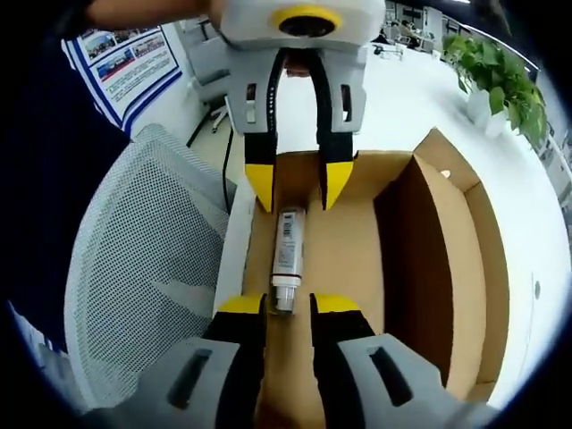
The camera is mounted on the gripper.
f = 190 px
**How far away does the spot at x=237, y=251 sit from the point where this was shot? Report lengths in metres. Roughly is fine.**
0.23 m

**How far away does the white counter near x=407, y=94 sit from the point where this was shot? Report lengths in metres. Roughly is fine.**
0.38 m

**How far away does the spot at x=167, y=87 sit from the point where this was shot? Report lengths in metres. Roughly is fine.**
1.22 m

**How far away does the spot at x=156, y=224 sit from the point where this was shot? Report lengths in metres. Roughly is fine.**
0.19 m

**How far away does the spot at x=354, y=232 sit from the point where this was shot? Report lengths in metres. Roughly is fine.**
0.22 m

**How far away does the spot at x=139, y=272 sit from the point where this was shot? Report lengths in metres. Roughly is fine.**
0.16 m

